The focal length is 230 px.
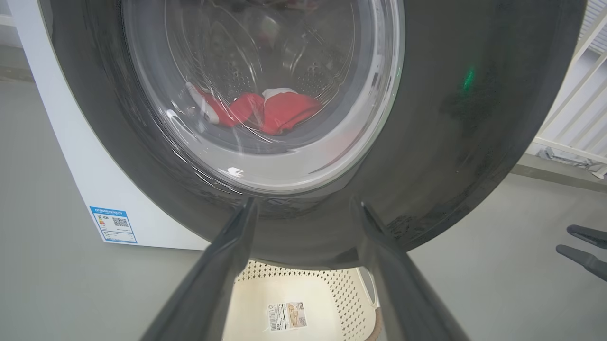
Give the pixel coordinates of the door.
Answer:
(474, 118)

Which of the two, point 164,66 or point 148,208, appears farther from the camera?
point 148,208

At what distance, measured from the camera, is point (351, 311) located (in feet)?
1.533

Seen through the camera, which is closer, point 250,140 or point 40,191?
point 250,140

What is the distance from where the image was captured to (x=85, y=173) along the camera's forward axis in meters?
0.404

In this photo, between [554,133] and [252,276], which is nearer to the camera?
[252,276]

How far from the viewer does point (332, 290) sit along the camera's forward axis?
1.778 feet

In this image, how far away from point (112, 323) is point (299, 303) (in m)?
0.364

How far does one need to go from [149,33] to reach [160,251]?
18.71 inches

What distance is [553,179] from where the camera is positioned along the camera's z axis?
123.6 cm

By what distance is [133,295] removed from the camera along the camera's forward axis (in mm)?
463

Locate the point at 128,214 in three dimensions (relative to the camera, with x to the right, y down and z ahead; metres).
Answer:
(-0.356, 0.098, 0.472)

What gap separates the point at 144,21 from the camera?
28.7cm

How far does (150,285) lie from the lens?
48.5 centimetres

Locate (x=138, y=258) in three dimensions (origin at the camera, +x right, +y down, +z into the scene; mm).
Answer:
(-373, 210, 523)

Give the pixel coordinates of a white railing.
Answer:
(579,94)

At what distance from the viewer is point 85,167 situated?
0.395 meters

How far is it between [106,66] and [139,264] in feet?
1.434

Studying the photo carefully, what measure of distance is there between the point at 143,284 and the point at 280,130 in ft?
1.442
